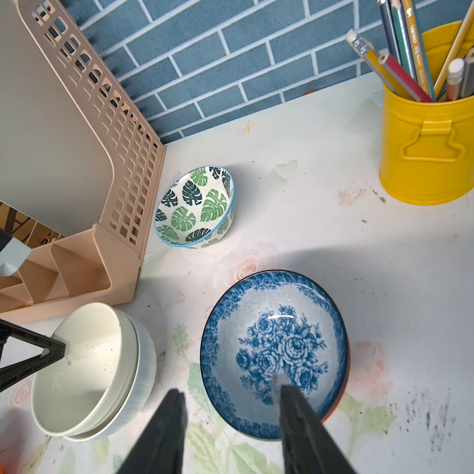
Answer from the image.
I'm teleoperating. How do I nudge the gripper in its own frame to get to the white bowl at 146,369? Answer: left: 8.0 cm, down: 13.7 cm, forward: 12.5 cm
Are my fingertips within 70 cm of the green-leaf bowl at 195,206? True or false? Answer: true
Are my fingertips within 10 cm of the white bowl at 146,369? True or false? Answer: false
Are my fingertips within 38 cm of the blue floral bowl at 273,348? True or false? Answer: true
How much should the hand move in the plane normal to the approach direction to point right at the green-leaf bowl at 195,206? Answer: left: 4.8 cm, down: 4.7 cm
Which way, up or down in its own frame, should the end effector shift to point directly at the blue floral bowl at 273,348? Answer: down
